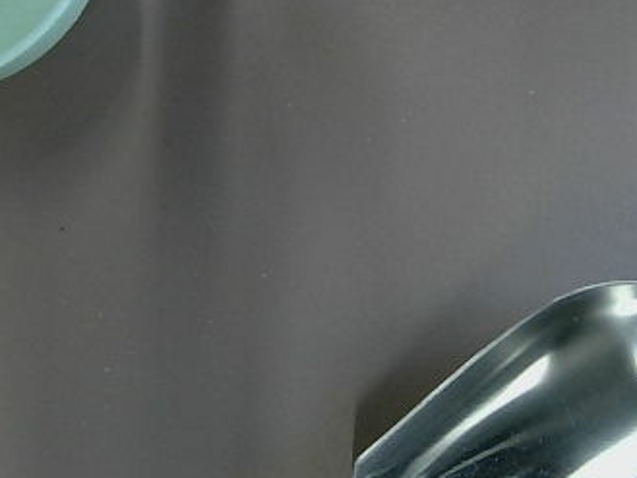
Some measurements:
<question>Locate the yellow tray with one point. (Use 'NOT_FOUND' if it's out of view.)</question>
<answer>NOT_FOUND</answer>
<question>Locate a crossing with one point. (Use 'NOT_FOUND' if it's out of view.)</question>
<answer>NOT_FOUND</answer>
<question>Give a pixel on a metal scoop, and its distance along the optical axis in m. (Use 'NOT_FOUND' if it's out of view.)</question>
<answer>(585, 449), 0.305 m</answer>
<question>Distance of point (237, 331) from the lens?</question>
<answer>0.334 m</answer>
